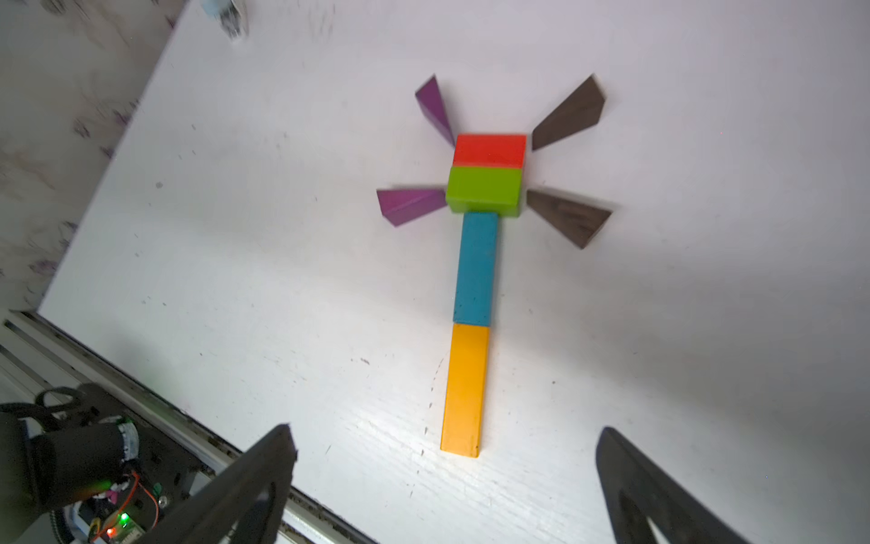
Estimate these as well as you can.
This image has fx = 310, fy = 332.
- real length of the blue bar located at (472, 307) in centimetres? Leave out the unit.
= 9.0
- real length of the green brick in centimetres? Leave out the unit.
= 6.0
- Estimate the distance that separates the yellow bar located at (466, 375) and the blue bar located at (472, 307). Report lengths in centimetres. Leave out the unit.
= 5.0
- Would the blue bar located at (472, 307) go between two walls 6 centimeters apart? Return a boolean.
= true
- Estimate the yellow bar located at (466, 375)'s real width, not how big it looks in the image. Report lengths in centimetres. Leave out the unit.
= 2.9
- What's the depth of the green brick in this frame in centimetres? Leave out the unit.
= 25.3
